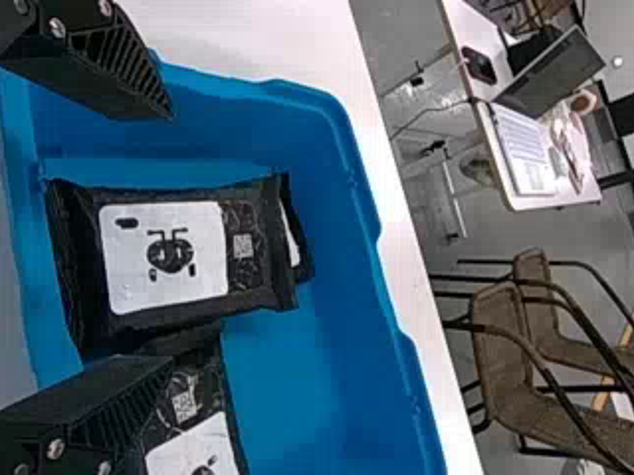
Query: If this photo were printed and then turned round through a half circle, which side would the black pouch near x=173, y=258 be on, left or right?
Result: right
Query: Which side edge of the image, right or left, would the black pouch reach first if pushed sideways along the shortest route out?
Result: left
